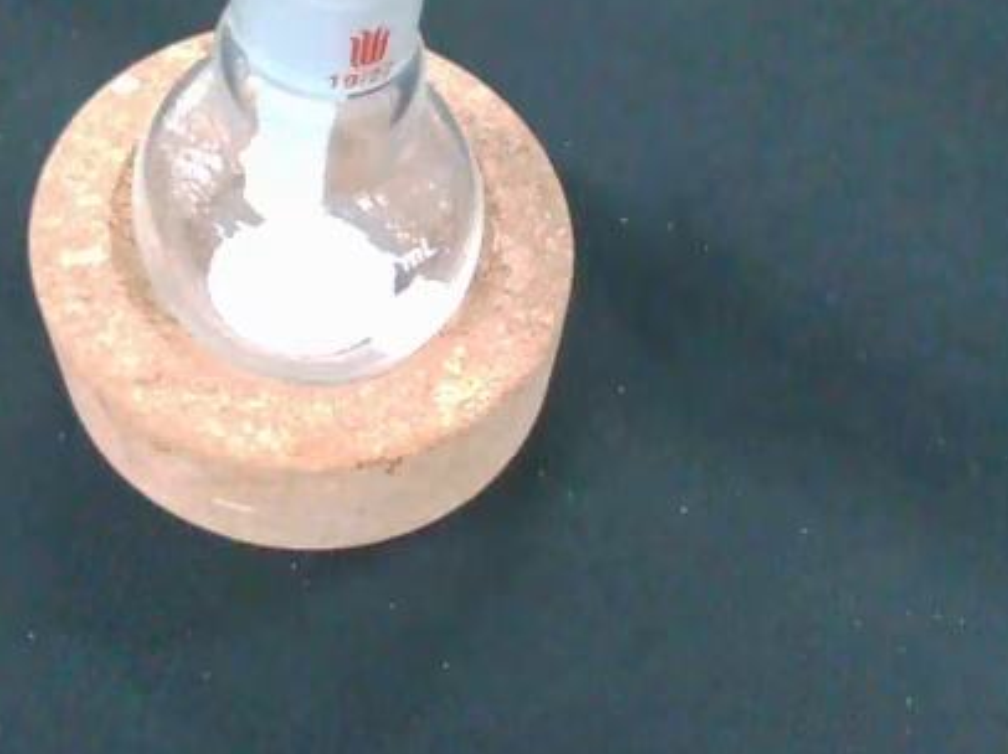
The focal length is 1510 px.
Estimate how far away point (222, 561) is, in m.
0.232
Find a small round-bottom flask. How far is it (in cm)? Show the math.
Position in the image: (309, 187)
Endpoints: (145, 141), (463, 141)
Apparent size = 463 - 145 = 318 px
Physical size ≈ 4.4 cm
Depth = focal length · physical size / apparent size = 1510 · 4.4 / 318 = 20.9 cm
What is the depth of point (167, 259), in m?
0.214
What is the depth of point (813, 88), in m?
0.289
